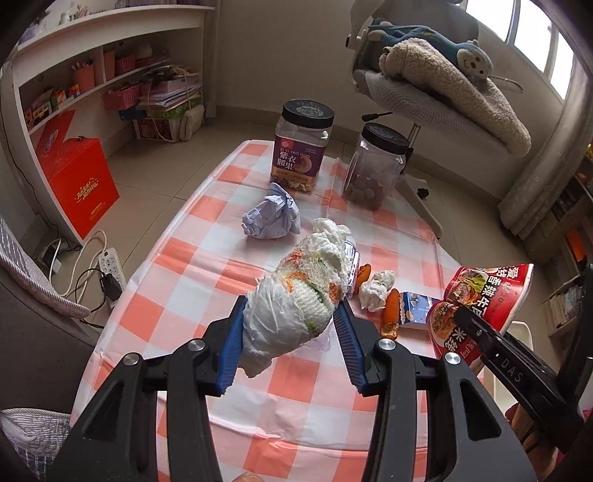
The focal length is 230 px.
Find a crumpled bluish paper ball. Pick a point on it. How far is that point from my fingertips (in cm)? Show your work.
Where the fingertips would meet: pixel (291, 305), depth: about 13.1 cm
Crumpled bluish paper ball: pixel (272, 219), depth: about 34.3 cm
Forward = object depth - fingertip depth = 34.3 - 13.1 = 21.2 cm
Right of the fingertips: about -2.9 cm
Down from the fingertips: about -7.4 cm
Total distance = sqrt(forward^2 + right^2 + down^2) = sqrt(21.2^2 + (-2.9)^2 + (-7.4)^2) = 22.6 cm
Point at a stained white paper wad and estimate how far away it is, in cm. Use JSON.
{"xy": [304, 292], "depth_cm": 10.2}
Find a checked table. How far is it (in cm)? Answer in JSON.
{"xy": [193, 267], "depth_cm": 31.6}
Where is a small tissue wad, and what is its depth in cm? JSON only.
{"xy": [376, 289], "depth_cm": 30.0}
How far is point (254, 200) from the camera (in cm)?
41.8
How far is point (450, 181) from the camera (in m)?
1.153
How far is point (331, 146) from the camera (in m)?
1.147
